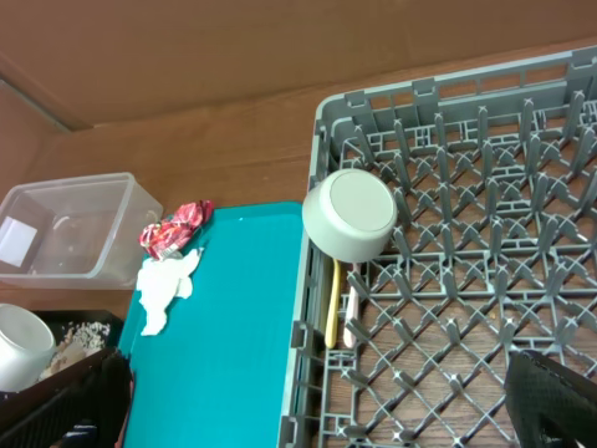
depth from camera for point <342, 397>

0.460 metres

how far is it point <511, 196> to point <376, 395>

0.293 metres

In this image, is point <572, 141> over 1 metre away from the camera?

no

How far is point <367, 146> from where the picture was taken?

0.573 metres

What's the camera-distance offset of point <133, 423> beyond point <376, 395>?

0.127 metres

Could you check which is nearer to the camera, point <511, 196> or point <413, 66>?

point <511, 196>

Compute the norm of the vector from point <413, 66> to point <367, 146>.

0.201 metres

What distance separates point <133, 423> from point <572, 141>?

0.699 metres

